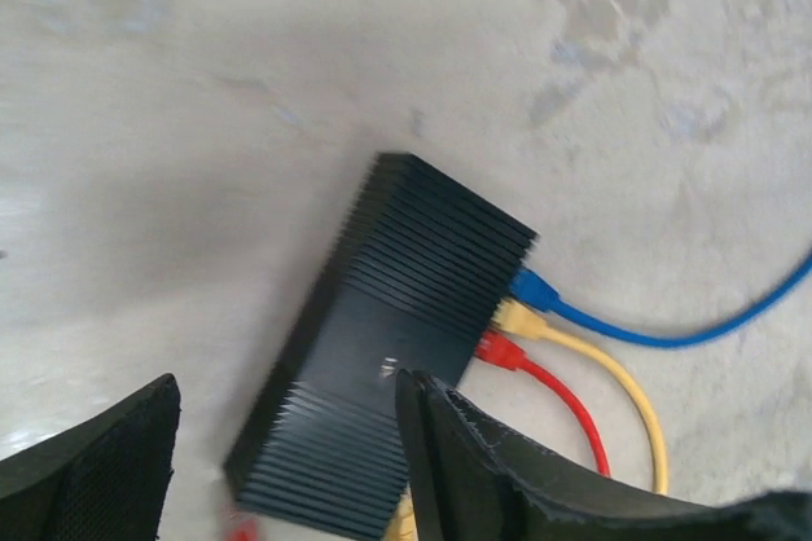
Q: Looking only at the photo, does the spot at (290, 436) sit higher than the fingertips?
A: no
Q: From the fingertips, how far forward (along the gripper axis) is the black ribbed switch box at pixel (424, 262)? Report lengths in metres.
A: 0.061 metres
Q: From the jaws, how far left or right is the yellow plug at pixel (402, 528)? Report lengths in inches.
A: 1.6 inches to the right
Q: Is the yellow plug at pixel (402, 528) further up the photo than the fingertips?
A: no
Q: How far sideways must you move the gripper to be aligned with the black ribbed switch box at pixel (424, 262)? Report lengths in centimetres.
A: 4.3 centimetres to the right
